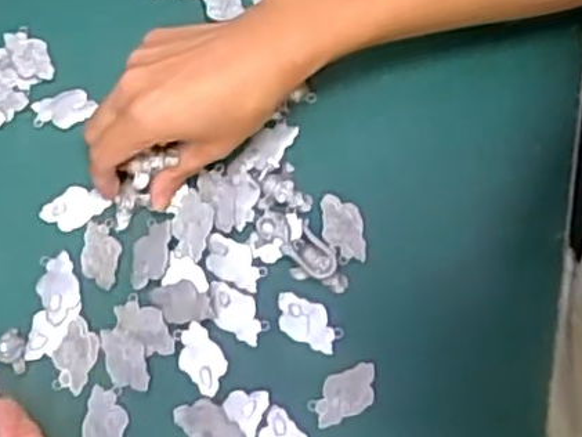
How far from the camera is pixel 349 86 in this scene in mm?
489

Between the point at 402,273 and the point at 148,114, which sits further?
the point at 402,273

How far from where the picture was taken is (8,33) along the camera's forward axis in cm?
50.2

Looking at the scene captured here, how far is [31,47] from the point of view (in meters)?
0.500

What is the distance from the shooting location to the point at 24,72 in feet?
1.628

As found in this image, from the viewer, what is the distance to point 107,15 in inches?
20.08

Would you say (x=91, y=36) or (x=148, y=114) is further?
(x=91, y=36)

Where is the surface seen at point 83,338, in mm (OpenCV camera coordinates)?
(-110, 63, 457)

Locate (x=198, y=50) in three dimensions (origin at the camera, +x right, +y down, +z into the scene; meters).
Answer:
(-0.046, -0.084, 0.423)

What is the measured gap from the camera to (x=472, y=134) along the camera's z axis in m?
0.476

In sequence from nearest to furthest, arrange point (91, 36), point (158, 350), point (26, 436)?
point (26, 436) < point (158, 350) < point (91, 36)

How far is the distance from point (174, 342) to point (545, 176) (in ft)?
0.715

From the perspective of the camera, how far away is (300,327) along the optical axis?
45.5 centimetres

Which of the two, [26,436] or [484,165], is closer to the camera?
[26,436]

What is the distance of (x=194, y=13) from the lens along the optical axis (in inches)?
19.88

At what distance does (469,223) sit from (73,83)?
24.0cm

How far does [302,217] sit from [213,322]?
0.074 metres

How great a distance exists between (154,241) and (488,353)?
0.610 ft

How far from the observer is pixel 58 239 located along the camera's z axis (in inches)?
18.66

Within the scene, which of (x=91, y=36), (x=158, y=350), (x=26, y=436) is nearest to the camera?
(x=26, y=436)

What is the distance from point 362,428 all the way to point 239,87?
181 mm

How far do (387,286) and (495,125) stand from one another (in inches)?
4.30

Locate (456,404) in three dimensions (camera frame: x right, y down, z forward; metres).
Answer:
(0.084, 0.094, 0.439)
